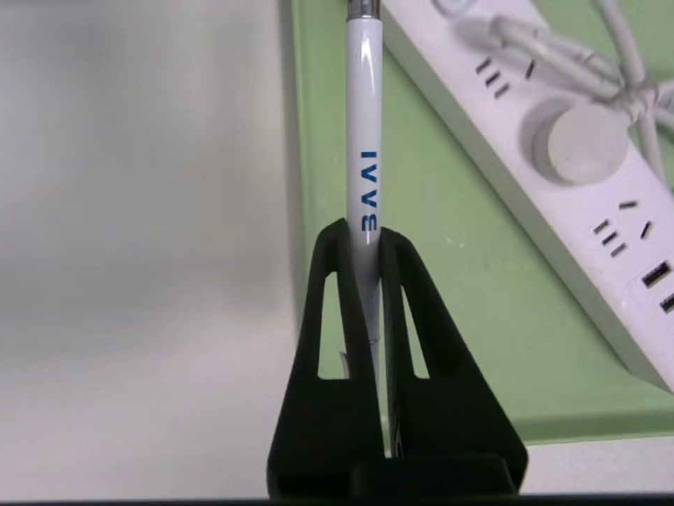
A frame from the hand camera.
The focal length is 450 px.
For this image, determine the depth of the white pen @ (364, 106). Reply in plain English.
Along the camera's viewing axis, the white pen @ (364, 106) is 11.7 centimetres out.
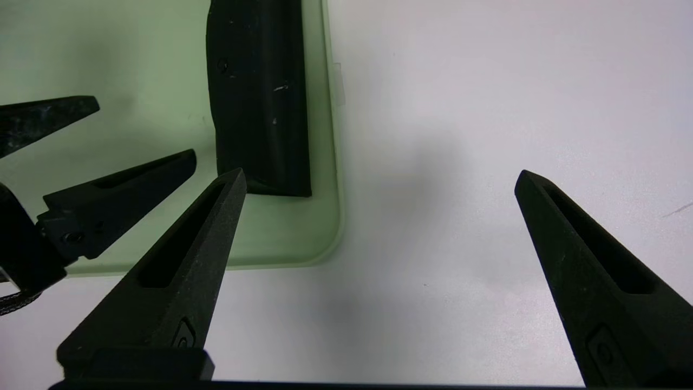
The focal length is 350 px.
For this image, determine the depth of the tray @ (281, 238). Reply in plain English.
Along the camera's viewing axis, the tray @ (281, 238) is 25.6 centimetres out.
